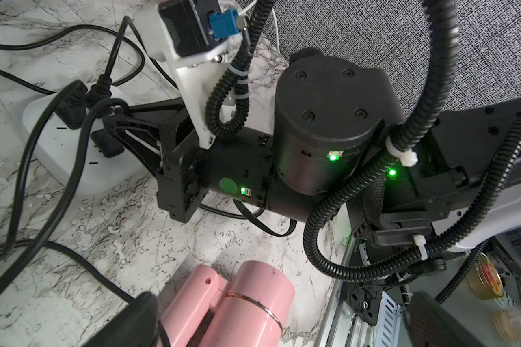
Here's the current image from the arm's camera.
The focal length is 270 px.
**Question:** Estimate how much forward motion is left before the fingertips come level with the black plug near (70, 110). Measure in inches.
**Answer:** roughly 6.8 inches

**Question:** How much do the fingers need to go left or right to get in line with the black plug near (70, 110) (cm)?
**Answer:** 18.7 centimetres to the left

